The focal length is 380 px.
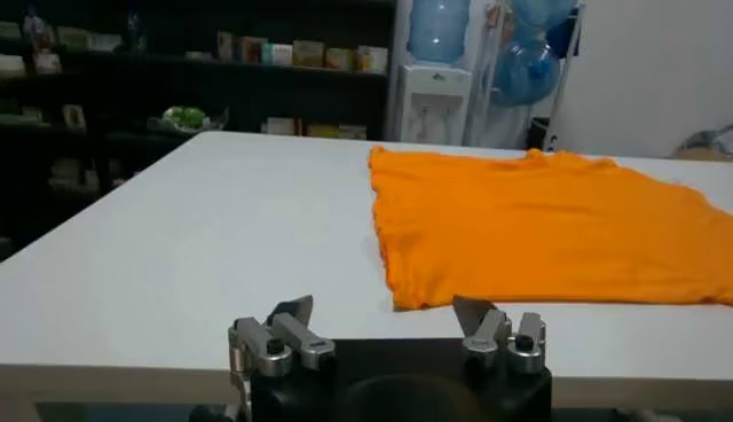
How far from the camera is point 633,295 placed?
0.349 metres

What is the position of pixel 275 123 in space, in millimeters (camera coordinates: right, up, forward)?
(-470, 481, 1942)

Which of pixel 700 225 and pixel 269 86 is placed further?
pixel 269 86

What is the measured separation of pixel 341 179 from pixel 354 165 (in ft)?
0.225

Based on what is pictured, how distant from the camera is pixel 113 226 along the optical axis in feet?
1.325

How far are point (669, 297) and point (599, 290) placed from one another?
0.065 metres

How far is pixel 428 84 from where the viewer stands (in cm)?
164.7

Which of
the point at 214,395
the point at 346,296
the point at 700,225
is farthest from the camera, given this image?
the point at 700,225

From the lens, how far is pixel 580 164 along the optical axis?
71.4 cm

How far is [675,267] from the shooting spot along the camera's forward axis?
0.401 metres

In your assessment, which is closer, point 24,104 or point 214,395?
point 214,395

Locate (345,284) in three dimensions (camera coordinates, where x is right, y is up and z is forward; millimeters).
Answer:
(-19, -60, 338)

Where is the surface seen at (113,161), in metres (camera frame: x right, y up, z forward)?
(-1.405, 0.310, 2.081)

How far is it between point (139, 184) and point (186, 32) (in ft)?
5.697

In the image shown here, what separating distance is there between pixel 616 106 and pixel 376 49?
1400 millimetres

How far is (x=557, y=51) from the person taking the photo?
167.5 cm

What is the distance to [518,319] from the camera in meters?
0.310

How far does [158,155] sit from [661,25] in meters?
2.727

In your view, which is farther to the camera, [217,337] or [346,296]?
[346,296]

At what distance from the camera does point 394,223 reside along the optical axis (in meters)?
0.447

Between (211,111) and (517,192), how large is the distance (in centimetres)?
186.3

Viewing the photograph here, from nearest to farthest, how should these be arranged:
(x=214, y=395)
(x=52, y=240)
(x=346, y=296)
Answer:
(x=214, y=395) < (x=346, y=296) < (x=52, y=240)

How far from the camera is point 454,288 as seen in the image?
341 mm
